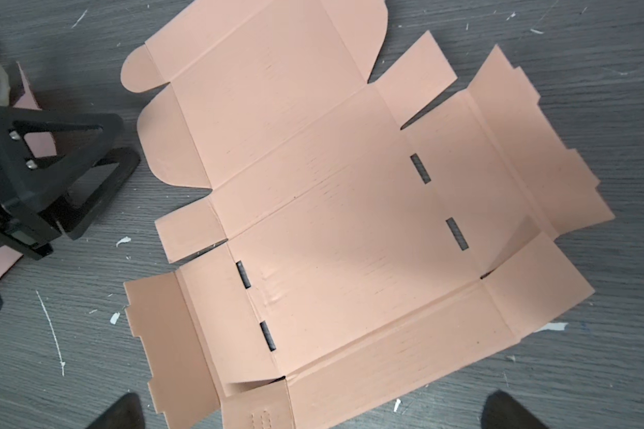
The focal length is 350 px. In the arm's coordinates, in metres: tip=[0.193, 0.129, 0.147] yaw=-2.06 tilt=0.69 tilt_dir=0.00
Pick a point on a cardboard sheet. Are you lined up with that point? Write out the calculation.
Cardboard sheet: at (388, 265)
Going straight down, the gripper lands at: (390, 322)
Offset right in the picture ≈ -0.001 m
Offset up in the picture ≈ 0.034 m
Picture right, in the arm's axes = (cos(yaw), sin(yaw)) = (cos(-2.06), sin(-2.06)) = (-0.470, -0.883)
Picture up, in the arm's axes = (-sin(yaw), cos(yaw)) = (0.883, -0.470)
Move = offset right × picture right + offset up × picture up = -0.001 × (-0.470, -0.883) + 0.034 × (0.883, -0.470) = (0.030, -0.015) m
New position = tip + move = (0.193, 0.129) + (0.030, -0.015) = (0.223, 0.114) m
Distance to move = √(0.030² + (-0.015)²) = 0.034 m
Lined up (within 0.02 m)? 0.034 ≥ 0.02, so no
